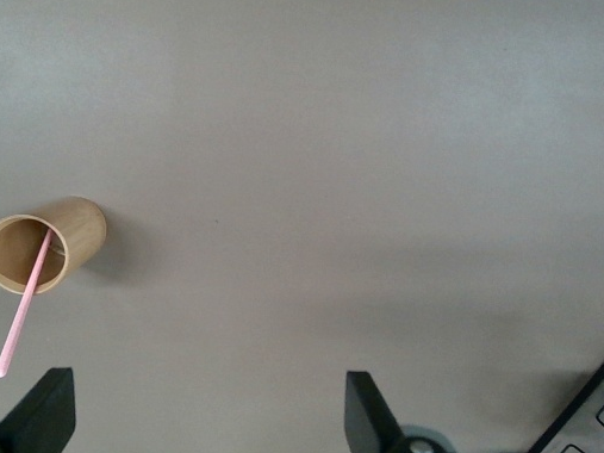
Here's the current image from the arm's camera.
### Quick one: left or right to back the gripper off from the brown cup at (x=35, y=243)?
Right.

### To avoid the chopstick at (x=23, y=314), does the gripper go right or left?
Right.

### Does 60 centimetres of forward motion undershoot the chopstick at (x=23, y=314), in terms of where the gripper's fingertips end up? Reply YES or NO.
NO.

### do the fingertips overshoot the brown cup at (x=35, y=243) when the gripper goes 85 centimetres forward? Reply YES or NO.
YES.

